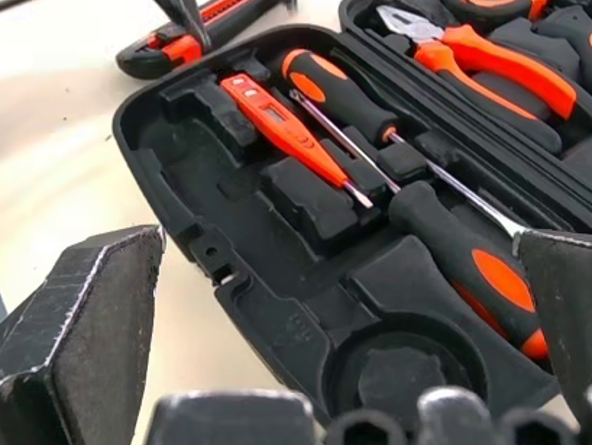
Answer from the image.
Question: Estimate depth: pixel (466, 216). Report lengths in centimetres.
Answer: approximately 25.5 centimetres

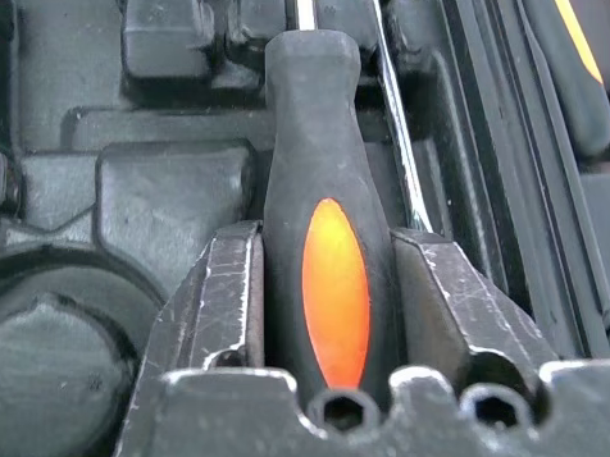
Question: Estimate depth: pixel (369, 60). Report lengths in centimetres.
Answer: approximately 13.4 centimetres

